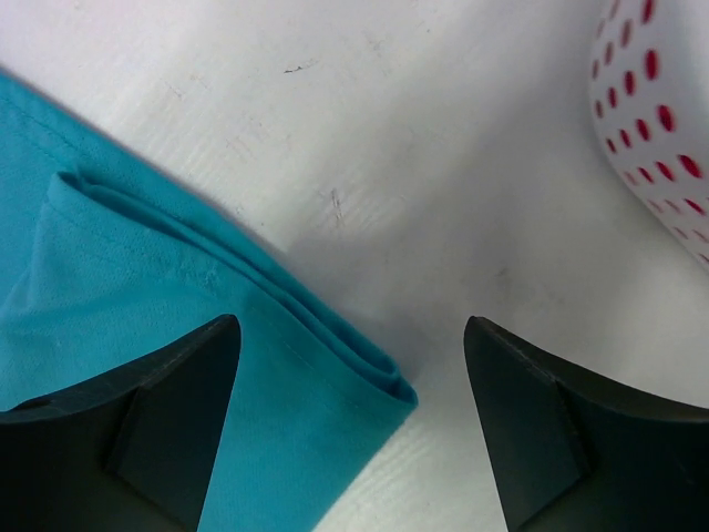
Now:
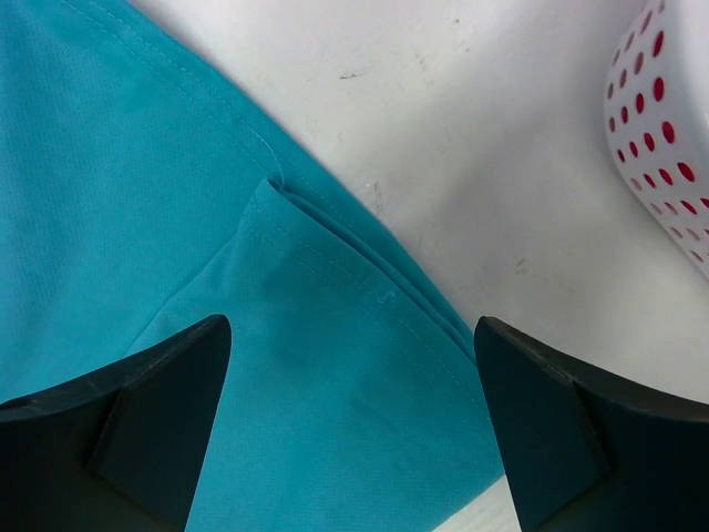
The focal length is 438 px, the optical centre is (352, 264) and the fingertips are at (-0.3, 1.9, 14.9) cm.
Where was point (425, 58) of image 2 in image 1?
[380, 43]
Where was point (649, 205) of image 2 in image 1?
[648, 202]
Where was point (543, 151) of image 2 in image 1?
[522, 144]
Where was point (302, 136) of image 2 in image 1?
[245, 141]
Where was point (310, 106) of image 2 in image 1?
[253, 107]
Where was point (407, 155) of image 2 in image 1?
[366, 156]
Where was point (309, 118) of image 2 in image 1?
[253, 119]
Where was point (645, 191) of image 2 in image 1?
[641, 186]
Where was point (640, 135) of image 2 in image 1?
[632, 122]
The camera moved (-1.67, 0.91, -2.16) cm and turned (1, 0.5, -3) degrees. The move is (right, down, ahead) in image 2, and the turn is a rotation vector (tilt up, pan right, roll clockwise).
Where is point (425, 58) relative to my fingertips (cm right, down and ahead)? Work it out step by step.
In image 1: (380, 43)
Lens distortion: small
Corrected for the turn = (380, 43) rotated by (-1, -0.5, 3) degrees = (387, 54)
Parallax in x = 387 − 425 = -38 px
Pixels from centre = 387 − 352 = 35 px
Depth = (focal length × move right − pixels from centre × move ahead) ÷ parallax = (438 × (-1.67) − 35 × (-2.16)) ÷ (-38) = (-731.46 − (-75.6)) ÷ (-38) = -655.86 ÷ (-38) = 17.3 cm
Right of the camera = (x − centre x) × depth ÷ focal length = (425 − 352) × 17.3 ÷ 438 = 2.9 cm
Down from the camera = (y − centre y) × depth ÷ focal length = (58 − 264) × 17.3 ÷ 438 = -8.1 cm
Offset = (right, down, depth) − fingertips = (2.9, -8.1, 17.3) − (-0.3, 1.9, 14.9) = (3.2, -10.0, 2.4) cm
Between the fingers? no
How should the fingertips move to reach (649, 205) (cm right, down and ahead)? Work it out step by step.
In image 1: (648, 202)
Lens distortion: small
Corrected for the turn = (648, 202) rotated by (-1, -0.5, 3) degrees = (644, 225)
Parallax in y = 225 − 205 = 20 px
Pixels from centre = 225 − 264 = -39 px
Depth = (focal length × move down − pixels from centre × move ahead) ÷ parallax = (438 × 0.91 − (-39) × (-2.16)) ÷ 20 = (398.58 − 84.24) ÷ 20 = 314.34 ÷ 20 = 15.7 cm
Right of the camera ≈ 10.8 cm
Down from the camera ≈ -2.2 cm
Offset = (right, down, depth) − fingertips = (10.8, -2.2, 15.7) − (-0.3, 1.9, 14.9) = (11.1, -4.1, 0.8) cm
Between the fingers? no
